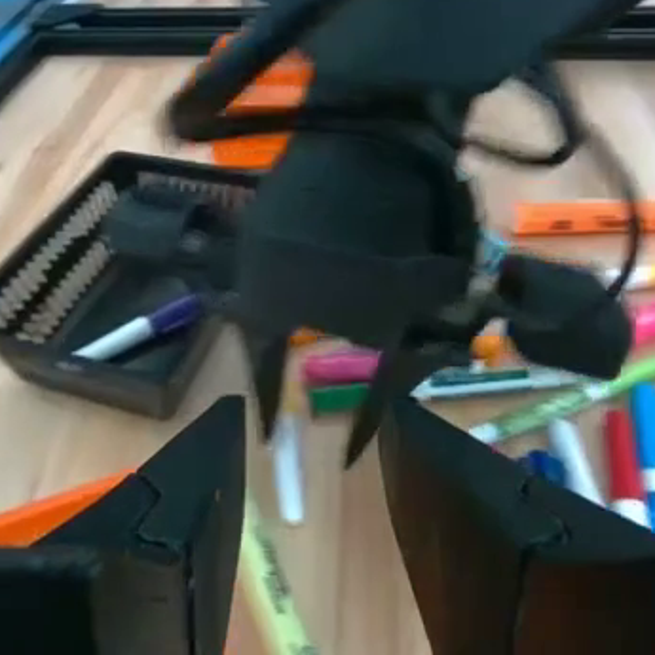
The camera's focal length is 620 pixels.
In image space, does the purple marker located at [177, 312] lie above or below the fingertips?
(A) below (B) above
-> B
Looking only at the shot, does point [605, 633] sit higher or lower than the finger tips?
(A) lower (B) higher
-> A
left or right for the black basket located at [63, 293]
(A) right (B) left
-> B
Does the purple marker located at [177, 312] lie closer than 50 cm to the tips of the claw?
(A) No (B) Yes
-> B
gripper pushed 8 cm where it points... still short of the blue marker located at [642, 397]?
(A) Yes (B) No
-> A
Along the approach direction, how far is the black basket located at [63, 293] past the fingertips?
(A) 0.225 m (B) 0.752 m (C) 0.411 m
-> A
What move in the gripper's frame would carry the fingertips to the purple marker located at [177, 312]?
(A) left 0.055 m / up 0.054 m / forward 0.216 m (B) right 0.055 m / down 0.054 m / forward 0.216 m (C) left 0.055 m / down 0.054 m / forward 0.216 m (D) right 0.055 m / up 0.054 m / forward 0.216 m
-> C
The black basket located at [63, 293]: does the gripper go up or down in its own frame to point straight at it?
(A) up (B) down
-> B
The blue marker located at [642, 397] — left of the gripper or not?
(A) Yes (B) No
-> B
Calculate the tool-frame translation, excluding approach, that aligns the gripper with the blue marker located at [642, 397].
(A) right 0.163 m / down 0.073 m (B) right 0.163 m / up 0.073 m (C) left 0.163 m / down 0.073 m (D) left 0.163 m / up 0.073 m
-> A
